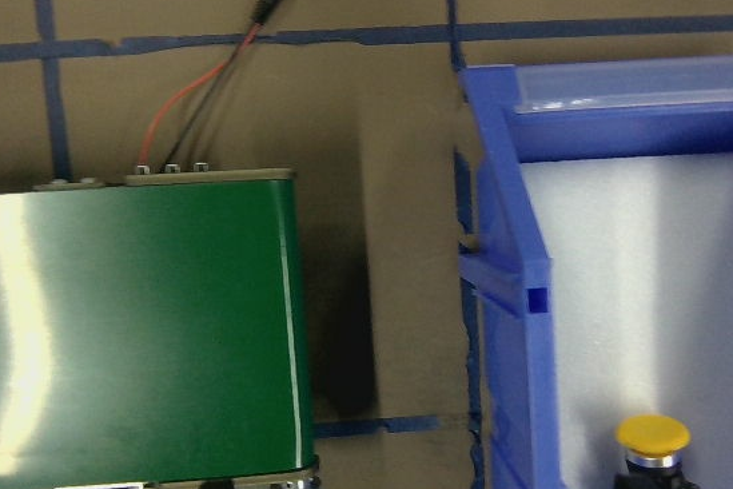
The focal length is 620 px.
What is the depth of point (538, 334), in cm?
24.9
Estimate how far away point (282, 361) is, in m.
0.317
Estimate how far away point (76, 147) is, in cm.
36.5
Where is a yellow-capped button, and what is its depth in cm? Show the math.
Location: (656, 436)
Edge pixels: (616, 436), (689, 436)
Span in pixels = 689 - 616 = 73 px
True span ≈ 3.9 cm
Depth = focal length · true span / span in pixels = 620 · 3.9 / 73 = 33.1 cm
